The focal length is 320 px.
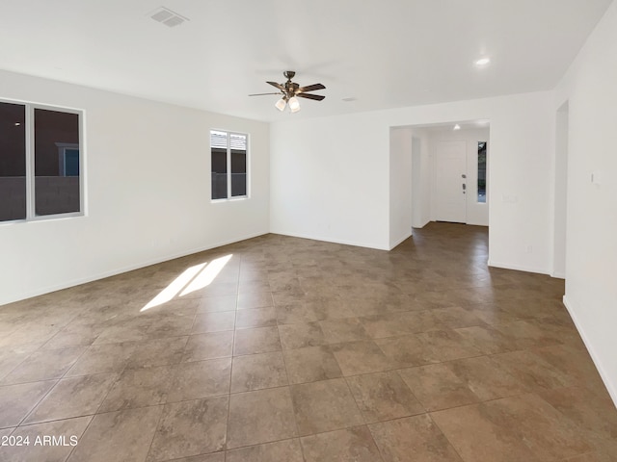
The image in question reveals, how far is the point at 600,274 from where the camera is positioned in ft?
8.07

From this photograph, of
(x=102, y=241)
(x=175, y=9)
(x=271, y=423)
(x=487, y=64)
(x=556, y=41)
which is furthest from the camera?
(x=102, y=241)

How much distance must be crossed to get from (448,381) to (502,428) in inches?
18.7

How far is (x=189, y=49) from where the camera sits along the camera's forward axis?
10.6 ft

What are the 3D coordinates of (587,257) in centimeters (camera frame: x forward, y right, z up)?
(277, 239, -23)

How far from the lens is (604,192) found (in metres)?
2.38

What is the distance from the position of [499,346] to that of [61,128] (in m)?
5.88

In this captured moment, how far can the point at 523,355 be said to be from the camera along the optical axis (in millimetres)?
2668

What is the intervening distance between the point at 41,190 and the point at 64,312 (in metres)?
1.76

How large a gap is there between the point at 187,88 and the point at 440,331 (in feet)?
14.7

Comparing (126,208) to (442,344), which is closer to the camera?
(442,344)

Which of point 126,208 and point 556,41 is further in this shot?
point 126,208

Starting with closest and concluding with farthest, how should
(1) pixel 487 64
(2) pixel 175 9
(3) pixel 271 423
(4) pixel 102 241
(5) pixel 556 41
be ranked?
(3) pixel 271 423 < (2) pixel 175 9 < (5) pixel 556 41 < (1) pixel 487 64 < (4) pixel 102 241

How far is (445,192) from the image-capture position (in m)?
9.90

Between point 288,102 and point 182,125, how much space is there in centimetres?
255

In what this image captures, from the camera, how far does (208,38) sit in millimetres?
2975

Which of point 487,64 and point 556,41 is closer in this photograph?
point 556,41

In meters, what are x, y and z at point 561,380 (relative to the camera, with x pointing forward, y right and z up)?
(2.34, 1.83, -1.08)

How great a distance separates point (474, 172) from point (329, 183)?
16.4ft

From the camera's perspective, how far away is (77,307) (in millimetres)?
3775

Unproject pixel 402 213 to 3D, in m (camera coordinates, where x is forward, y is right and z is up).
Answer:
(7.18, 2.08, 0.40)

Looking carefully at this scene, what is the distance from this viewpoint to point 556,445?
177 cm

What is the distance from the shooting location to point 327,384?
2.34 m
